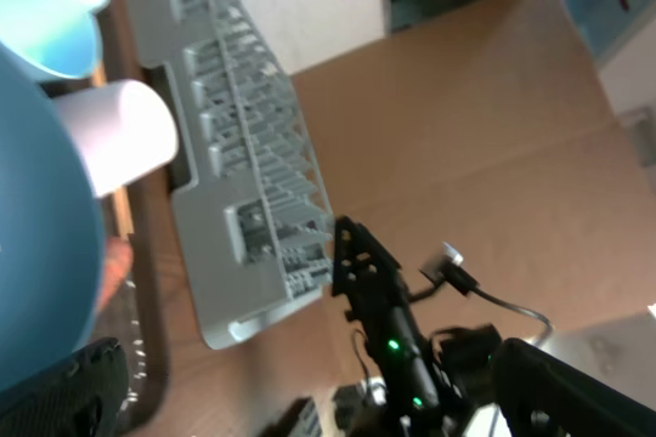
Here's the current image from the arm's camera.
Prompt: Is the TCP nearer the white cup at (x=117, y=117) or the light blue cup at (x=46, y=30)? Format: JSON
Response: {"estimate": "white cup"}

